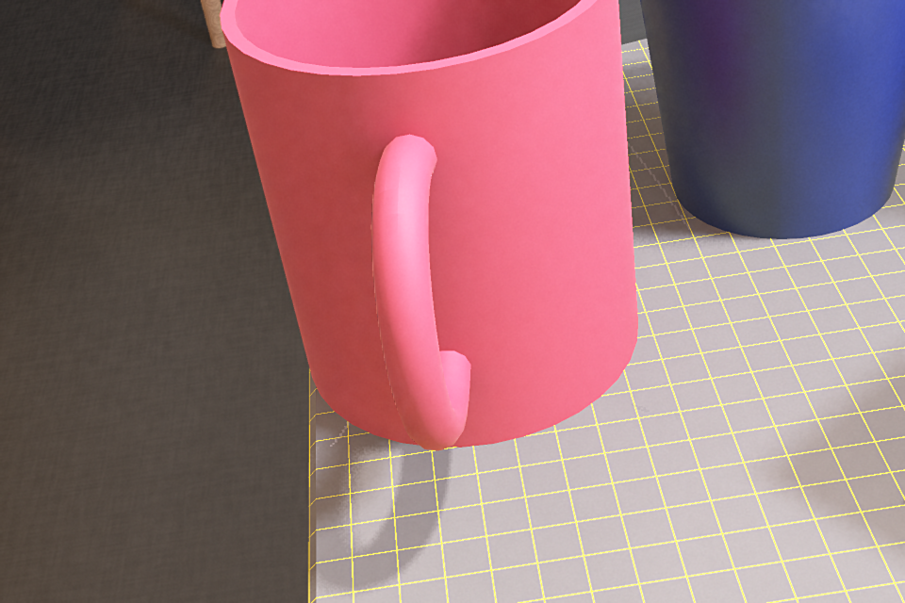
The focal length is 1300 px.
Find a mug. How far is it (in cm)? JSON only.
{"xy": [491, 211], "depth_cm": 25.3}
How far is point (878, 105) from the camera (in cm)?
31.1
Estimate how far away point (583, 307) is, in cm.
27.8
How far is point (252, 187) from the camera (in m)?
1.651
